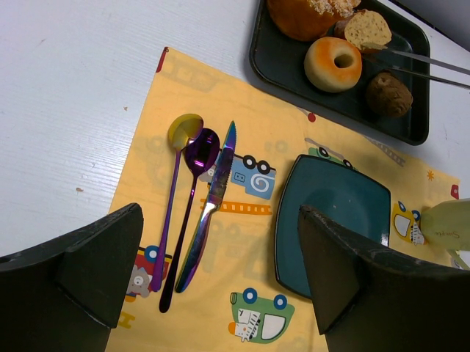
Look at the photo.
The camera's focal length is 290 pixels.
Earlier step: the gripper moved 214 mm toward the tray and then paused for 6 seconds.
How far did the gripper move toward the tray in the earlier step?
214 mm
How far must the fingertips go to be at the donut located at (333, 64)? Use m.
0.355 m
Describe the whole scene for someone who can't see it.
A yellow placemat with cartoon vehicle drawings lies on a white table, with shiny metallic cutlery and a dark green, rounded square plate on it. A black tray holding several bread-like items and what looks like tongs is at the top right, and a pale cup-like object is at the right edge. Two dark gripper fingers reach in from the bottom.
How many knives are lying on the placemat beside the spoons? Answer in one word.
One
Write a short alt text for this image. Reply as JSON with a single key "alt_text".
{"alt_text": "Robot gripper above a yellow cartoon-print placemat with shiny cutlery, a dark green plate and a black tray of bread"}
